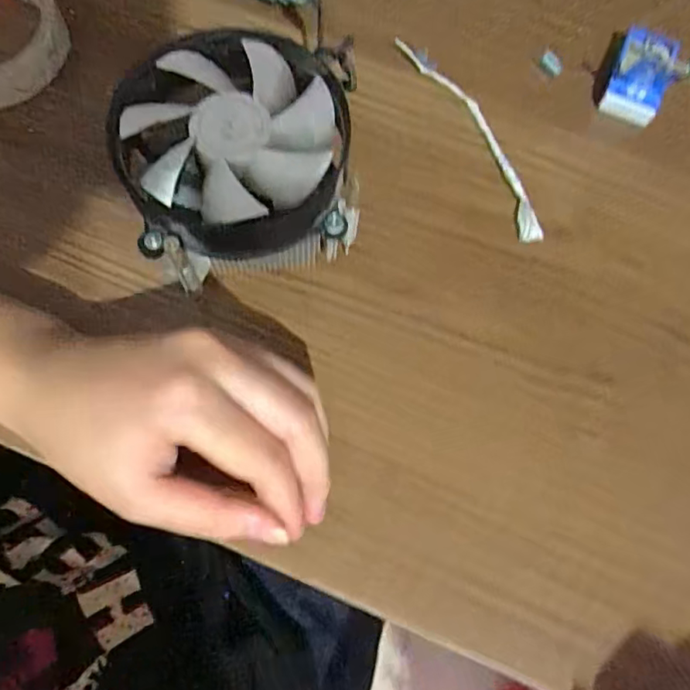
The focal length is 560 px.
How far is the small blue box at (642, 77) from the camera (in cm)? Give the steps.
Edges: (660, 33), (626, 122)
Actual span ~ 5.4 cm
Span in pixels = sqrt((660 - 626)**2 + (122 - 33)**2) = 95 px
Distance from the camera = focal length * actual span / span in pixels = 560 * 5.4 / 95 = 31.8 cm
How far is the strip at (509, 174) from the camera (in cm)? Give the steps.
Edges: (397, 38), (529, 244)
Actual span ~ 13.1 cm
Span in pixels = sqrt((529 - 397)**2 + (244 - 38)**2) = 245 px
Distance from the camera = focal length * actual span / span in pixels = 560 * 13.1 / 245 = 29.9 cm
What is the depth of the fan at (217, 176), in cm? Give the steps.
Edges: (196, 31), (195, 293)
Actual span ~ 11.8 cm
Span in pixels = sqrt((196 - 195)**2 + (293 - 31)**2) = 262 px
Distance from the camera = focal length * actual span / span in pixels = 560 * 11.8 / 262 = 25.2 cm
